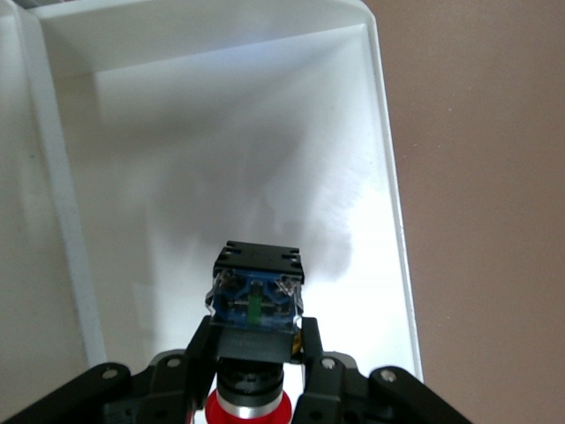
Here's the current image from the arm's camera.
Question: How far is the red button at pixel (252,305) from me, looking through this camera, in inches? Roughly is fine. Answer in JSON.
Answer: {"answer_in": 5}

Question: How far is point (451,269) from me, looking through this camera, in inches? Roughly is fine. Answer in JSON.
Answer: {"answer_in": 13}

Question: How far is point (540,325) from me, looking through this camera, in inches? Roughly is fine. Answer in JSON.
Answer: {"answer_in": 13}

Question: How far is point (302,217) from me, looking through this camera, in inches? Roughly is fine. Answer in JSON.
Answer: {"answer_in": 8}

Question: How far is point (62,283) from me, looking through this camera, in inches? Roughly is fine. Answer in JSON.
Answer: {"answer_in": 7}

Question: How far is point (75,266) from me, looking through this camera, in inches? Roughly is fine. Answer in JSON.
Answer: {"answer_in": 7}

